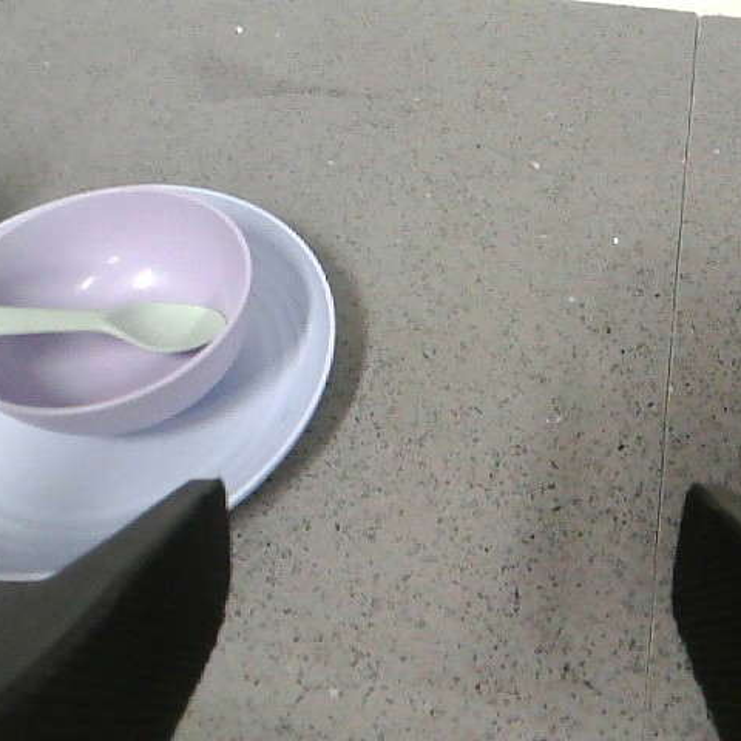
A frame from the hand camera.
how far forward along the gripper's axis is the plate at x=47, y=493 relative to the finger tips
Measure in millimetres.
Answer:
199 mm.
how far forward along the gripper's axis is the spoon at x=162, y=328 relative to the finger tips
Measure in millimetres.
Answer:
264 mm.
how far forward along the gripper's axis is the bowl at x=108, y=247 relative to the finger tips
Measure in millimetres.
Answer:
301 mm.
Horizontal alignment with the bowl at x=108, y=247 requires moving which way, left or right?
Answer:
Left.
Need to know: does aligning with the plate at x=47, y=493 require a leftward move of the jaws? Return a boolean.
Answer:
True
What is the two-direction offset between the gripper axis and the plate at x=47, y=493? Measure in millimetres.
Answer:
Left 184 mm, down 114 mm.
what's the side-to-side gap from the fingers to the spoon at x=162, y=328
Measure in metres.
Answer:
Left 0.148 m.
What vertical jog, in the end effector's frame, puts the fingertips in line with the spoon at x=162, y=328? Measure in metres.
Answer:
Down 0.059 m.
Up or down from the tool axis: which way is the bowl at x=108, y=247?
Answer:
Down.
